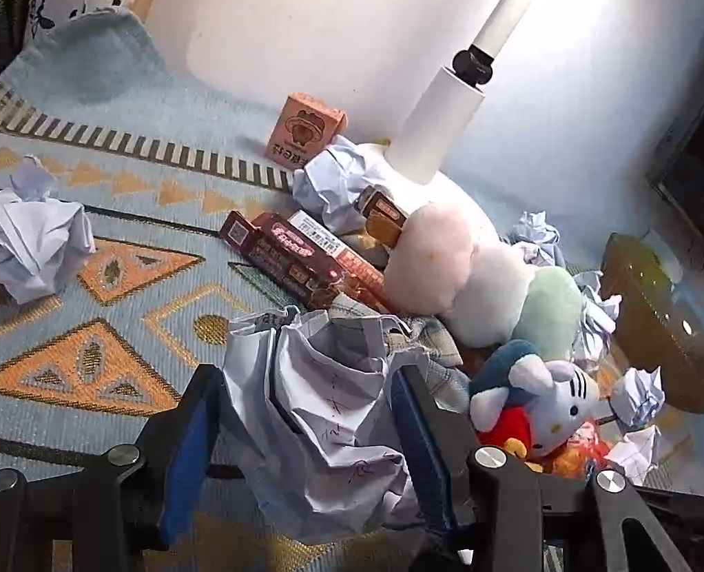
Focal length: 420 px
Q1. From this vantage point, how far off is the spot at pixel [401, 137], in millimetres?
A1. 356 millimetres

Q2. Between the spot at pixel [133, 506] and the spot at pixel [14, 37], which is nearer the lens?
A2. the spot at pixel [133, 506]

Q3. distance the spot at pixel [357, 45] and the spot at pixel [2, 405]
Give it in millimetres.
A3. 382 millimetres

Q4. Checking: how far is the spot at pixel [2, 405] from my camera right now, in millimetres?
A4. 104 millimetres

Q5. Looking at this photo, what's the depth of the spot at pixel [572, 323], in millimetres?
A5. 204 millimetres

